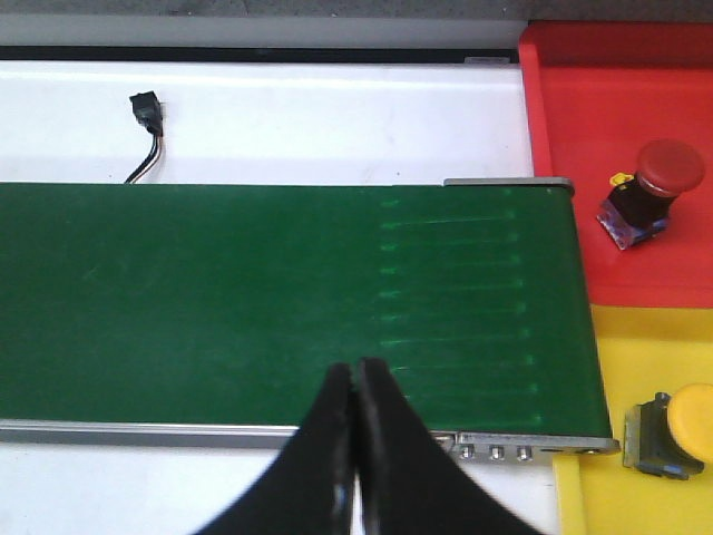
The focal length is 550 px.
* **in-plane offset from the tool axis to the red button at column 672, row 166 (cm; use signs: + is right and down):** (18.6, -0.4)
* **tool tip to the yellow tray at column 654, row 350 (cm):** 30.7
* **Wrist camera up/down from the gripper axis toward the red plastic tray at column 613, row 86:** up
* **the red plastic tray at column 613, row 86 lateral offset from jaws (cm; positive means right):** 21.0
* **end effector approach offset of the red button at column 672, row 166 (cm):** 23.1
* **range to the red plastic tray at column 613, row 86 (cm):** 45.8
